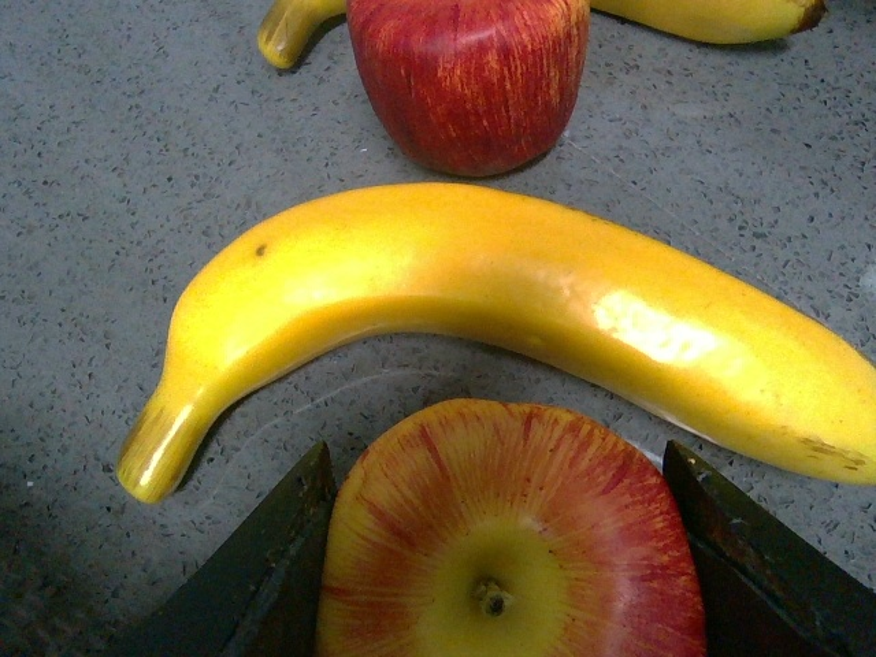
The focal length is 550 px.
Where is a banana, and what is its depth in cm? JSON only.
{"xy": [539, 279], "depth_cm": 13.0}
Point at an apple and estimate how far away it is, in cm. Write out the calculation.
Location: (507, 530)
Edges: (330, 528), (683, 528)
Apparent size = 683 − 330 = 353 px
True size ≈ 5.4 cm
Depth = focal length × true size ÷ apparent size = 550 × 5.4 ÷ 353 = 8.4 cm
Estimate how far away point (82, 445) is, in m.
0.158
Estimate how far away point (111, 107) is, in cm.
20.9
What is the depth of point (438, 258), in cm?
13.3
